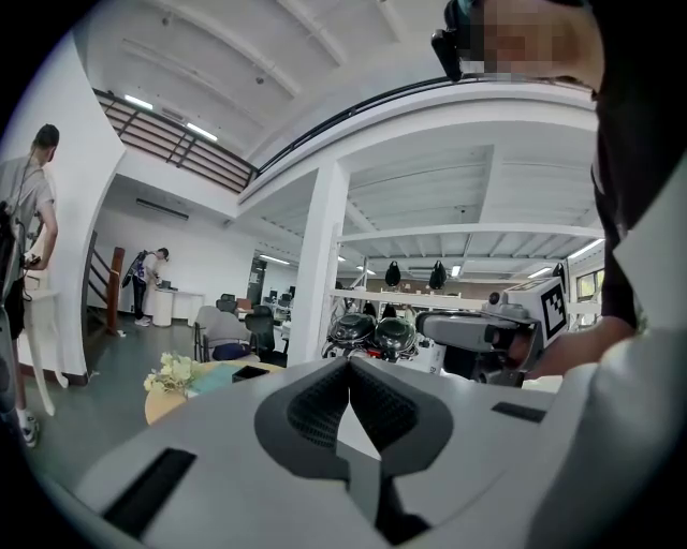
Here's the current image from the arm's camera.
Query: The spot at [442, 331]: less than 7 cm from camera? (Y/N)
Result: N
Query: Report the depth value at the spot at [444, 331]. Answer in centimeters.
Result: 15.7 cm
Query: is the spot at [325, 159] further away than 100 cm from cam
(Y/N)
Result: Y
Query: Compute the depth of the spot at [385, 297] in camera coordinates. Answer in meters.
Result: 0.998 m
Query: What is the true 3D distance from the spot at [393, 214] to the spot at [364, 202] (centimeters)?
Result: 60.7 cm
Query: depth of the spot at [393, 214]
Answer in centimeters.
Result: 268.3 cm
